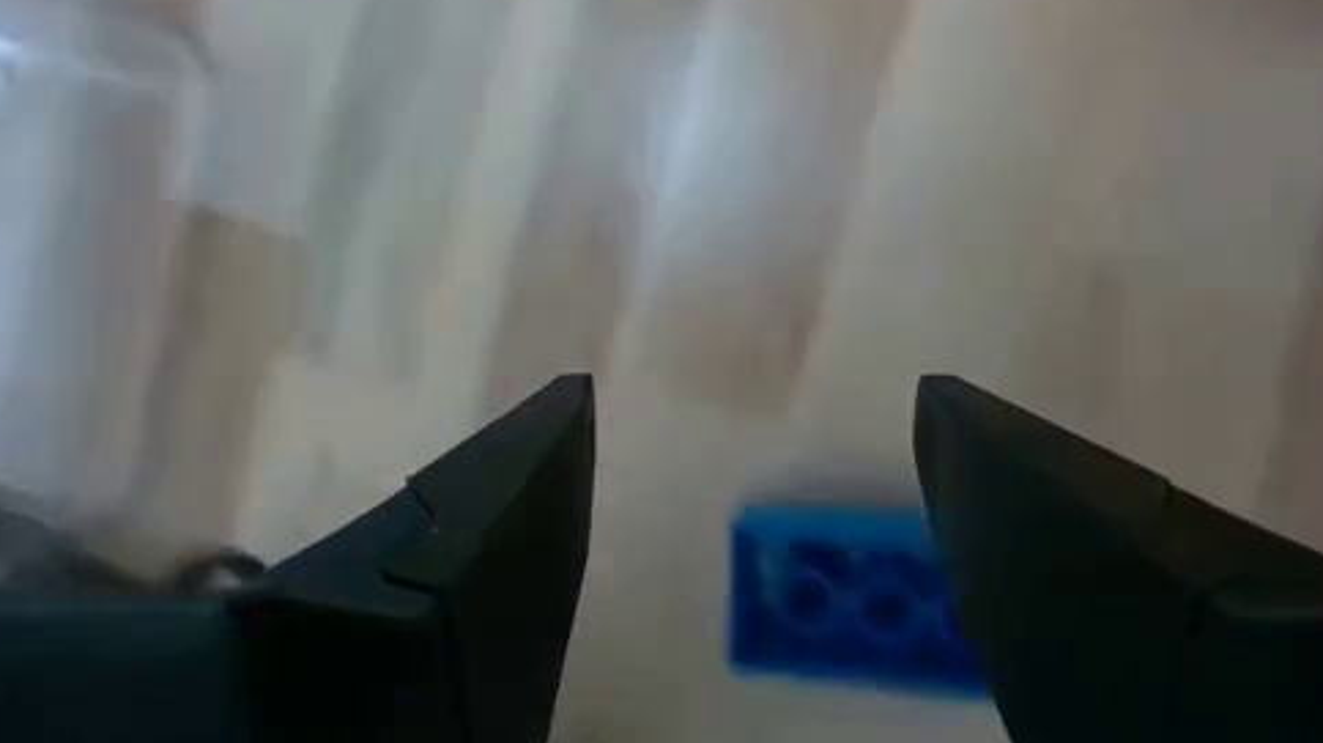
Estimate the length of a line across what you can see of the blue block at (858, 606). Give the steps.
True size ≈ 3.7 cm
Edge pixels: (856, 683), (862, 502)
Apparent size = sqrt((862 - 856)^2 + (683 - 502)^2) = 181 px
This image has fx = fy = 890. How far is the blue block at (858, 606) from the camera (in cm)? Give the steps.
Depth = focal length * true size / apparent size = 890 * 3.7 / 181 = 18.2 cm
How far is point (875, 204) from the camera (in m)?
0.192
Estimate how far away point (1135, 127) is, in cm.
18.0
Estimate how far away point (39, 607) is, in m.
0.035
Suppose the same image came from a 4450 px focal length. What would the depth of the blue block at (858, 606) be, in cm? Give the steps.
Depth = focal length * true size / apparent size = 4450 * 3.7 / 181 = 91.0 cm
